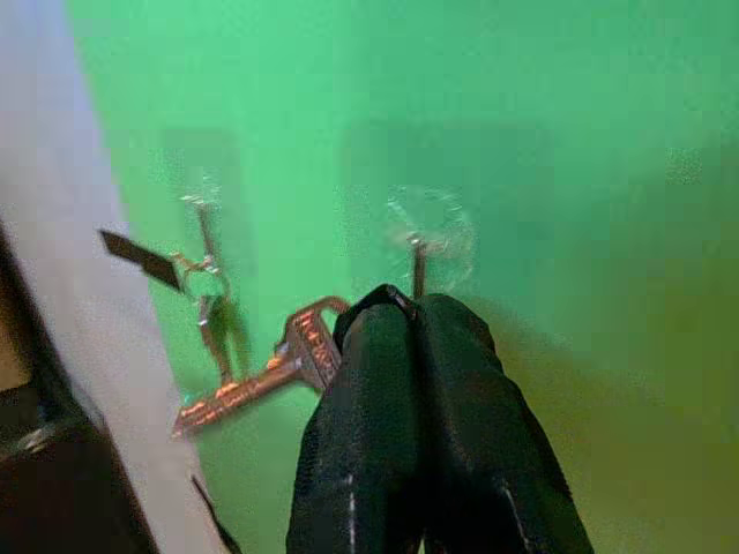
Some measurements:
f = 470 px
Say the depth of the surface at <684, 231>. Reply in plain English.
The depth of the surface at <684, 231> is 7.0 centimeters.
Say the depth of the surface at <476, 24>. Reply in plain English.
The depth of the surface at <476, 24> is 8.2 centimeters.
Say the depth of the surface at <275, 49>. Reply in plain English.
The depth of the surface at <275, 49> is 11.9 centimeters.
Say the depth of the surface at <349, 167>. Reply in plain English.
The depth of the surface at <349, 167> is 11.6 centimeters.
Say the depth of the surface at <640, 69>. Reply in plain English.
The depth of the surface at <640, 69> is 6.7 centimeters.
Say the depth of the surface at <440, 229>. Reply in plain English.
The depth of the surface at <440, 229> is 10.3 centimeters.
